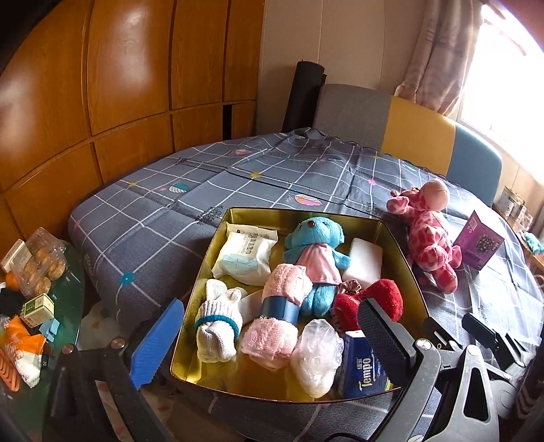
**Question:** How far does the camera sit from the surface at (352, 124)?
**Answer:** 0.883m

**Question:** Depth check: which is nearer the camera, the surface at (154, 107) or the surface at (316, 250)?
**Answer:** the surface at (316, 250)

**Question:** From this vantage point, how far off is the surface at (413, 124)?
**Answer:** 0.730m

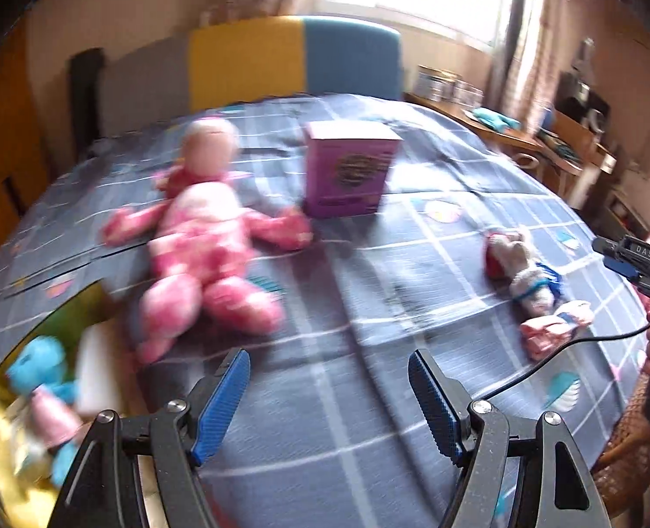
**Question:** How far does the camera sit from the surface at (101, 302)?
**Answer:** 0.207m

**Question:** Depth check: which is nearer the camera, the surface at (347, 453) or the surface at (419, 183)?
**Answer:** the surface at (347, 453)

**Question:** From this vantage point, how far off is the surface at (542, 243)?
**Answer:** 0.367m

